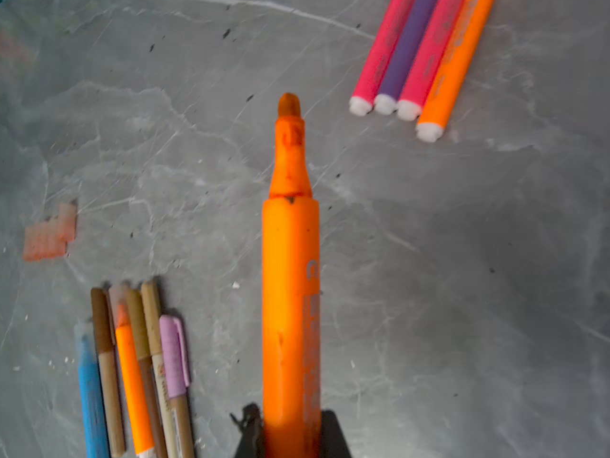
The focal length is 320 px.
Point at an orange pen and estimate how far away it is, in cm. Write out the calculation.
Location: (289, 209)
Endpoints: (263, 317), (319, 317)
Size in pixels = 319 − 263 = 56 px
Real size ≈ 1.3 cm
Depth = focal length × real size / size in pixels = 320 × 1.3 / 56 = 7.4 cm
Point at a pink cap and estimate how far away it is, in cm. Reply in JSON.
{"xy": [171, 325], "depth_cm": 25.2}
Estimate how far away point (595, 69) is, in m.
0.16
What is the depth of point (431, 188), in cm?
19.0
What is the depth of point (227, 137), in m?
0.27
